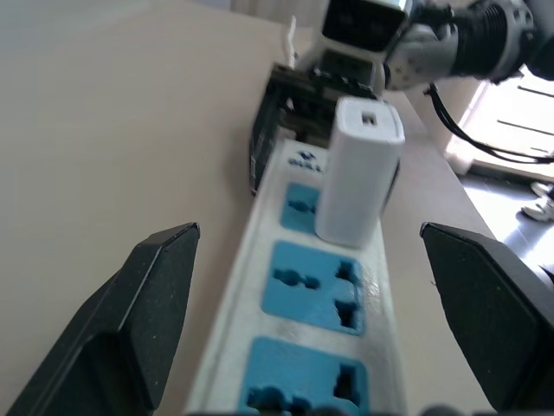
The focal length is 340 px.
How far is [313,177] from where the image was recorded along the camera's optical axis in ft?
0.557

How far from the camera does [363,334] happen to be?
103 mm

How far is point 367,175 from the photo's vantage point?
11.6 cm

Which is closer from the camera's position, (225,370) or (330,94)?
(225,370)

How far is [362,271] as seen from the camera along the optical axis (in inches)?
4.95

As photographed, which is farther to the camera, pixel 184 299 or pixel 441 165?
pixel 441 165

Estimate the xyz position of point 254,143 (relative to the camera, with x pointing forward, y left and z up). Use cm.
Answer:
(19.3, 1.3, 3.7)

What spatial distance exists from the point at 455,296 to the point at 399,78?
9.98 inches

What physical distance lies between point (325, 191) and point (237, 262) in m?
0.041

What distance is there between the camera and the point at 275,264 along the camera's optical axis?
0.120 meters

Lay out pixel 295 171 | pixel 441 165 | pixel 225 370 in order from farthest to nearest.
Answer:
1. pixel 441 165
2. pixel 295 171
3. pixel 225 370

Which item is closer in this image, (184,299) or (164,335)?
(164,335)

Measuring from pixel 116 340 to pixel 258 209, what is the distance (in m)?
0.092

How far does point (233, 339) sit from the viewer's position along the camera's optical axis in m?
0.096

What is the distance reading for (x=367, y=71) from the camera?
207mm

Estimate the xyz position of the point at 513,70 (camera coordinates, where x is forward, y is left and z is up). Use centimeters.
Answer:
(28.6, -20.2, 11.9)

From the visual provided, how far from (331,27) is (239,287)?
15.9 cm

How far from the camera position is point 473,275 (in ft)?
0.250

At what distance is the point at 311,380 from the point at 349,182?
0.064 metres

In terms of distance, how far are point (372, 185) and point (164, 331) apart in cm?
8.0

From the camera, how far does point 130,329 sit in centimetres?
6.0

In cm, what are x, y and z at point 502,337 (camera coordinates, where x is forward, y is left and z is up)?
(6.6, -4.4, -2.5)

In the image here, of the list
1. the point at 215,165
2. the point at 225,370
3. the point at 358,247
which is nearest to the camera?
the point at 225,370
